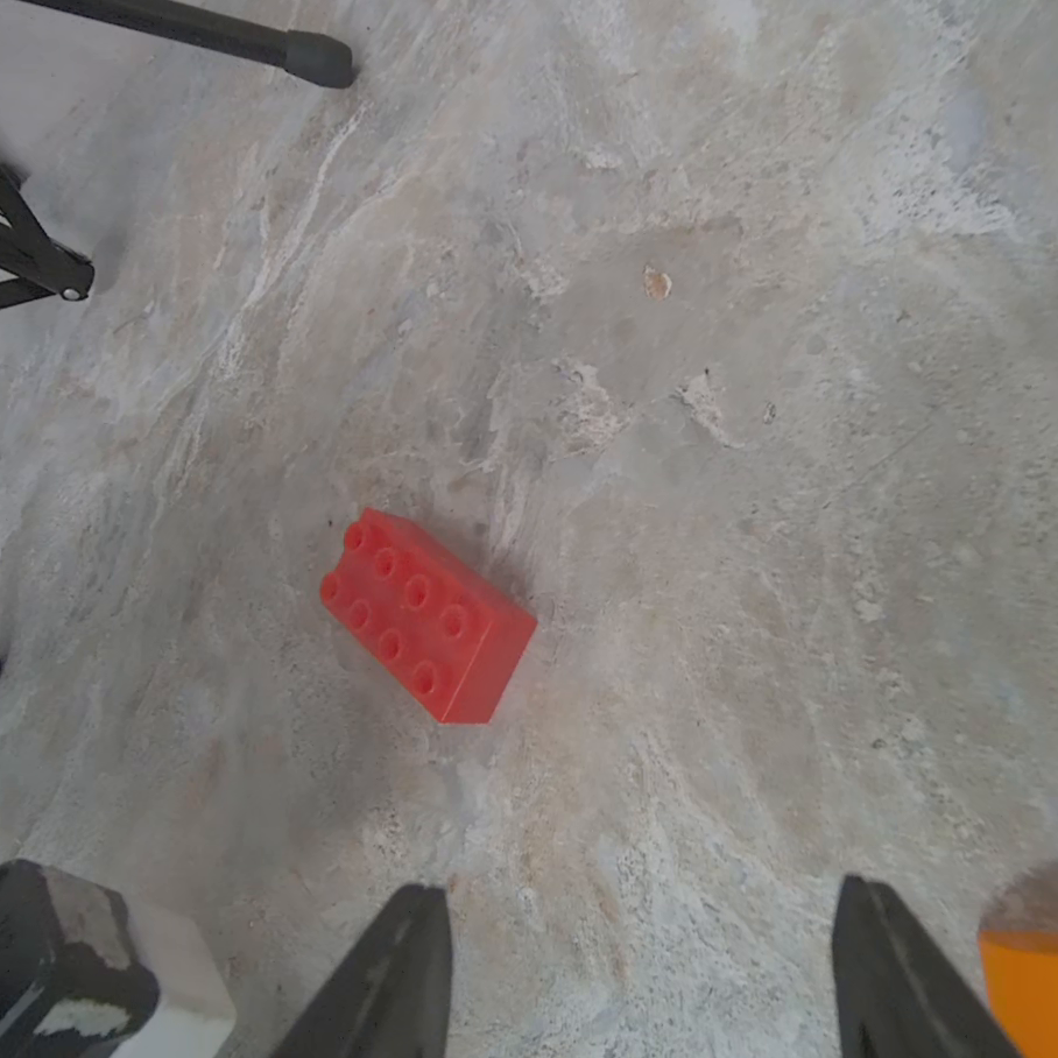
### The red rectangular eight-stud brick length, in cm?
It measures roughly 6.3 centimeters.

